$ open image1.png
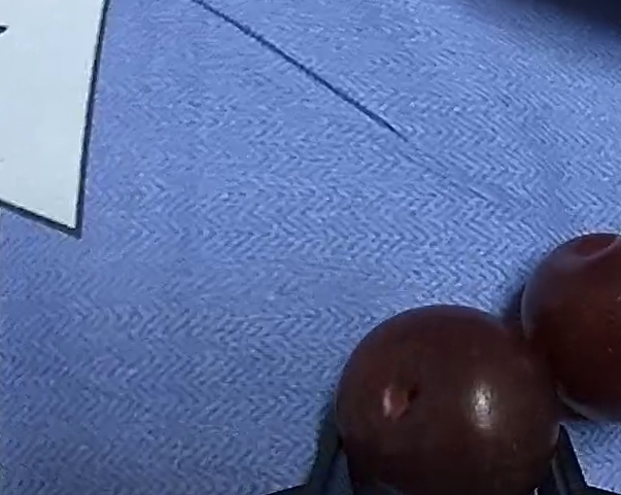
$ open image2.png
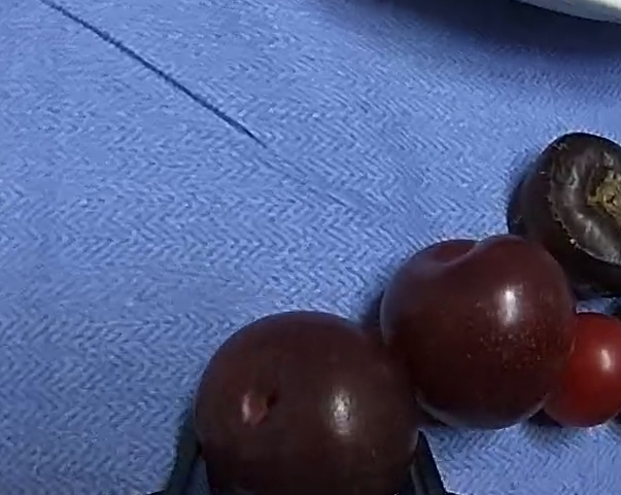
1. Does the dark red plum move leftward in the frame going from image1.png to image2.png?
yes
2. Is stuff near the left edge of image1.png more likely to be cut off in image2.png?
yes
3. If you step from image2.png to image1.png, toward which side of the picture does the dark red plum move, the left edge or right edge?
right edge
